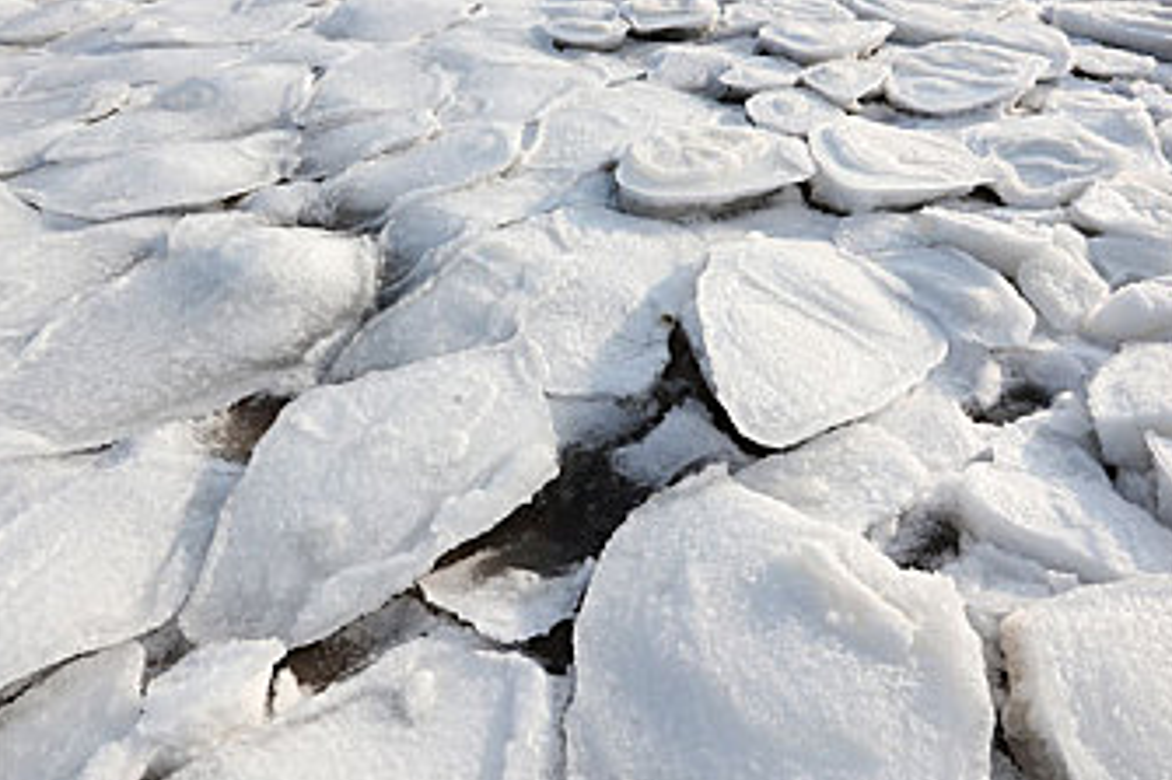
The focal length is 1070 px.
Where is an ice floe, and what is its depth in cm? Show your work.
Location: (372, 491)
Edges: (183, 624), (537, 376)
Size in pixels = sqrt((537 - 183)^2 + (624 - 376)^2) = 432 px
True size: about 85.4 cm
Depth = focal length * true size / size in pixels = 1070 * 85.4 / 432 = 211.5 cm
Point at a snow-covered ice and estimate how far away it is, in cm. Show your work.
Location: (806, 337)
Edges: (694, 313), (935, 365)
Size in pixels = sqrt((935 - 694)^2 + (365 - 313)^2) = 247 px
True size: about 58.0 cm
Depth = focal length * true size / size in pixels = 1070 * 58.0 / 247 = 251.3 cm
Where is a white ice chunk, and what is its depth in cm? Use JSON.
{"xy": [190, 330], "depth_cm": 260.5}
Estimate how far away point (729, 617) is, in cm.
182.0
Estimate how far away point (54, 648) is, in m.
1.821
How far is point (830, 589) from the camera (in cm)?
182.0
